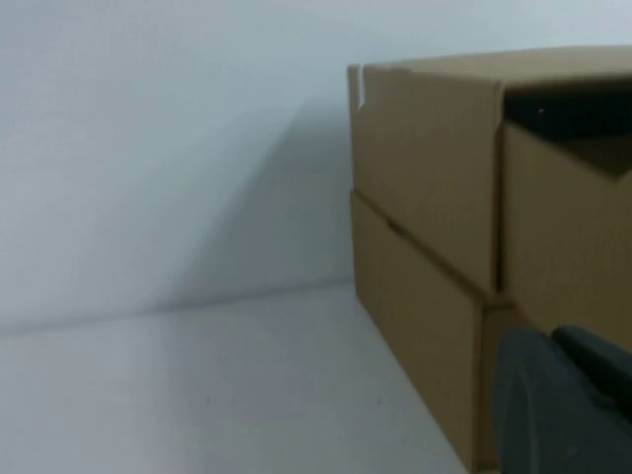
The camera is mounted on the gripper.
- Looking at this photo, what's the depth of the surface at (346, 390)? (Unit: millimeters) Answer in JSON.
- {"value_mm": 450}
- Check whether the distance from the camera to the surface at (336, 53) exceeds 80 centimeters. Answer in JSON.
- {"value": false}
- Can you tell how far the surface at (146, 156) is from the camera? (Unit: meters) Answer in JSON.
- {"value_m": 0.536}
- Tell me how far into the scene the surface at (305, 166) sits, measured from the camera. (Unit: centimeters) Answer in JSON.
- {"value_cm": 56.9}
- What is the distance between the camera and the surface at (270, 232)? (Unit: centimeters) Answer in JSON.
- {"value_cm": 58.4}
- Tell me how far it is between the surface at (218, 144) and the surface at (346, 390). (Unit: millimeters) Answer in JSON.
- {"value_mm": 248}
